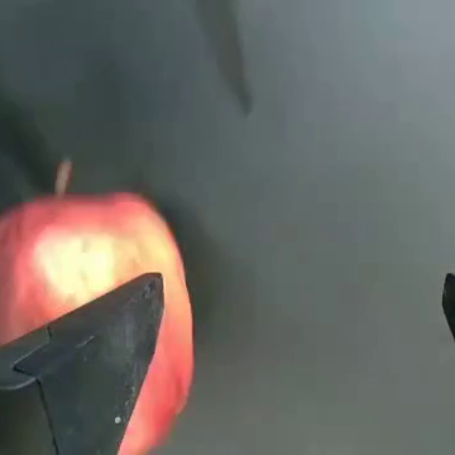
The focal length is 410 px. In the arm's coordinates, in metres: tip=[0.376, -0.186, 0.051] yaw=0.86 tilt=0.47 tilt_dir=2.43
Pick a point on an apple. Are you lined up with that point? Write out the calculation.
Apple: at (51, 303)
Spot straight below the gripper: (304, 289)
Error right in the image ≈ -0.067 m
Error up in the image ≈ -0.002 m
Image right, in the arm's axes = (cos(yaw), sin(yaw)) = (cos(0.86), sin(0.86)) = (0.652, 0.758)
Image up, in the arm's axes = (-sin(yaw), cos(yaw)) = (-0.758, 0.652)
Move = error right × image right + error up × image up = -0.067 × (0.652, 0.758) + (-0.002) × (-0.758, 0.652) = (-0.042, -0.052) m
Goal = tip + move = (0.376, -0.186) + (-0.042, -0.052) = (0.334, -0.238) m
Distance to move = √((-0.042)² + (-0.052)²) = 0.067 m
Lined up (within 0.02 m)? 0.067 ≥ 0.02, so no
